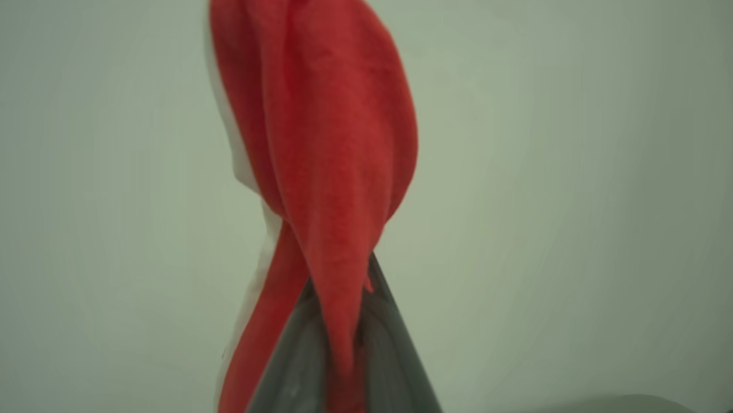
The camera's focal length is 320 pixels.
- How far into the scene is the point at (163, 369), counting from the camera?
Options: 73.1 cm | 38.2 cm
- 38.2 cm
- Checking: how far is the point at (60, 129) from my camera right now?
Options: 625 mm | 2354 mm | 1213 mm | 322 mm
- 322 mm
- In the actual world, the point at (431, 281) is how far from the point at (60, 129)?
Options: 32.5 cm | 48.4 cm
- 48.4 cm
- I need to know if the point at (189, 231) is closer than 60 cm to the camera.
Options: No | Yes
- Yes
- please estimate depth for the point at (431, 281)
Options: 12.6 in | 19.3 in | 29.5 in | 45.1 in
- 19.3 in
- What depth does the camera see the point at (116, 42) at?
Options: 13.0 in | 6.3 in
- 13.0 in
